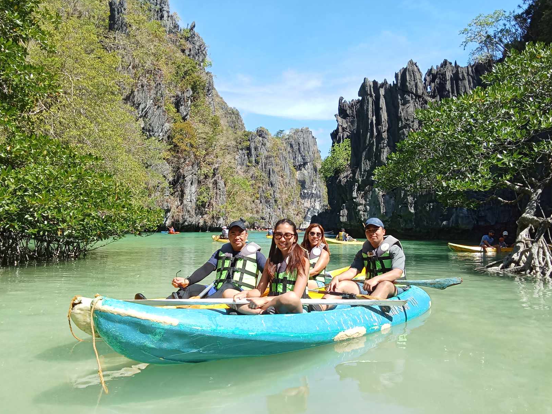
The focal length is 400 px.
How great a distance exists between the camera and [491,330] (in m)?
5.03

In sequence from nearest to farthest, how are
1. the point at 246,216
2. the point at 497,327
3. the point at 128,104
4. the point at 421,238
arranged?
the point at 497,327 < the point at 128,104 < the point at 421,238 < the point at 246,216

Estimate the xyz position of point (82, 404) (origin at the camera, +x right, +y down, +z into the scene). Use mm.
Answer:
(-1427, 1462, 2959)

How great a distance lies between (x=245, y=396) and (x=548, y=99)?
1012 cm

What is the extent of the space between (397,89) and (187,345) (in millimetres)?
38441

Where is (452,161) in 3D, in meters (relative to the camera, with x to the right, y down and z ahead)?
(4.60, -1.19, 10.42)

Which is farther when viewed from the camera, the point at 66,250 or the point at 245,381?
the point at 66,250

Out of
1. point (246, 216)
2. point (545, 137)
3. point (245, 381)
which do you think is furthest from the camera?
point (246, 216)

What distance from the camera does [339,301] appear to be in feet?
15.3

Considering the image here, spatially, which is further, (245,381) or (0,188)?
(0,188)

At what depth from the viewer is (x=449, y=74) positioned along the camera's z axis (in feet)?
117

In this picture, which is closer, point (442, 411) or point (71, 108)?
point (442, 411)

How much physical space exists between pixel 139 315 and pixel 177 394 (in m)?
0.70

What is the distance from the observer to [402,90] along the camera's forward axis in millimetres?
37262

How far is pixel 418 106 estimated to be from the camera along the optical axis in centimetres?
3588

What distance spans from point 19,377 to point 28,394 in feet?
1.39

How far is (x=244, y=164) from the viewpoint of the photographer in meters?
78.8

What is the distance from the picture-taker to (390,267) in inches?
209

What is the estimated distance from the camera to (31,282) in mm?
8307

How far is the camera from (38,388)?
321 cm

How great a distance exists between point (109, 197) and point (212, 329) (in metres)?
8.87

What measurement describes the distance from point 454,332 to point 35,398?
4493 mm

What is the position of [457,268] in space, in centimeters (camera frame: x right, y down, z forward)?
(546, 186, 1200)
